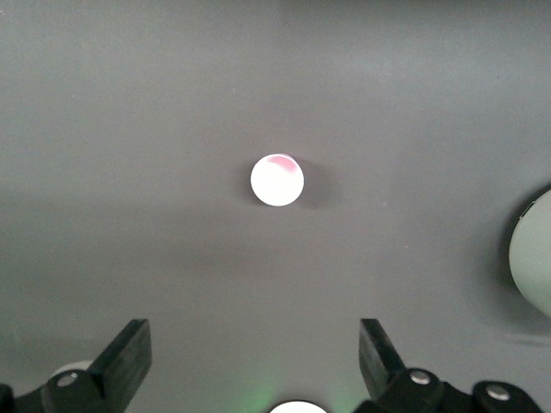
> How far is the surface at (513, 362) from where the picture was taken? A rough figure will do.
65 cm.
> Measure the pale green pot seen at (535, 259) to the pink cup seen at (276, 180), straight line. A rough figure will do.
40 cm.
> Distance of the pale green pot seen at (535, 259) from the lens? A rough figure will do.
52 cm.
